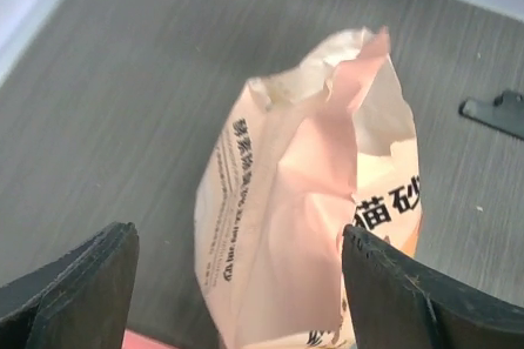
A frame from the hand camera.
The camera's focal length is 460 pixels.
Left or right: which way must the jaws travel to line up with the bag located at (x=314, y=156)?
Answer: right
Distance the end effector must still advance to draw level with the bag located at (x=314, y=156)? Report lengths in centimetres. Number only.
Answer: 8.1
